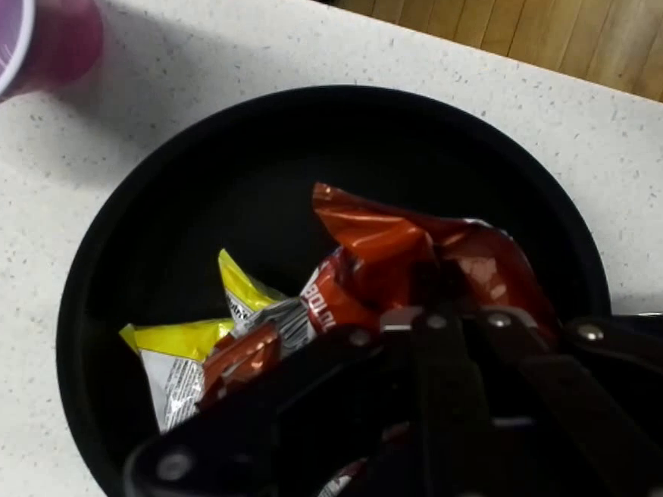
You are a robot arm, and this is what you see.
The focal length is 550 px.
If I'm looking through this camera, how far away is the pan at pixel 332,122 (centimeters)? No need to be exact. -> 28 cm.
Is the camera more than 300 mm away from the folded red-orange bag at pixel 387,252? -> no
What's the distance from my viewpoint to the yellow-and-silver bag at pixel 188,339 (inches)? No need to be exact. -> It's about 12 in away.
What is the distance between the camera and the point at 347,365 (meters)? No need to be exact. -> 0.11 m or so.
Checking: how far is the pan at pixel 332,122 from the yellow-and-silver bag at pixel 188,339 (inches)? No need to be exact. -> 6 in
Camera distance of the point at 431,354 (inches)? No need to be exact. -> Maybe 4 in.
